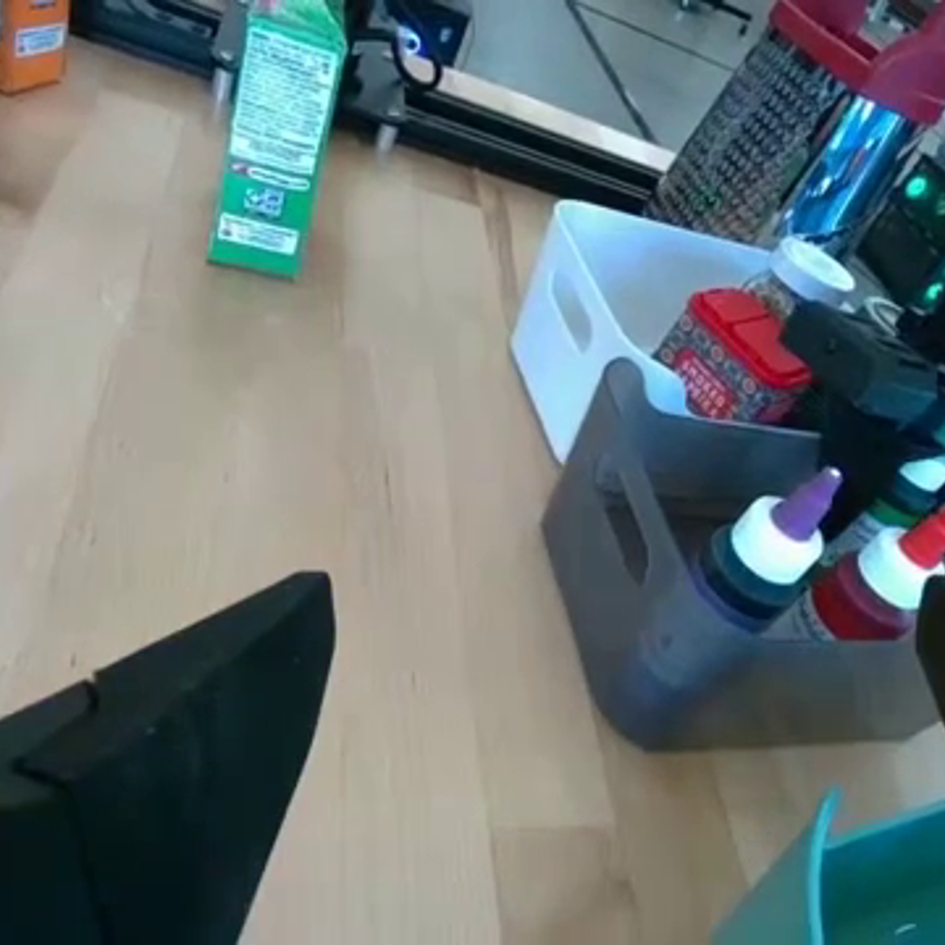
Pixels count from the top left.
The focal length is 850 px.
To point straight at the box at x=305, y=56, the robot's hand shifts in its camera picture up.
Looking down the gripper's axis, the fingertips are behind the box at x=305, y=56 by 297 mm.
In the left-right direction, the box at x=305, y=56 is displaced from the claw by 116 mm left.
